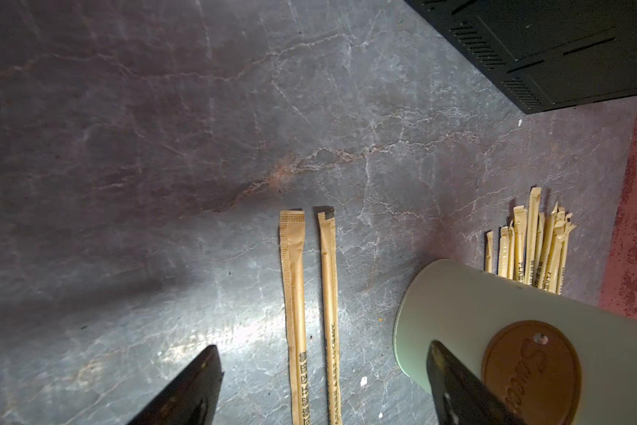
Along where the gripper points, the separation between its tips and the container at (487,302) is 58mm.
To line the gripper up with the container at (487,302), it needs to move 108mm right.
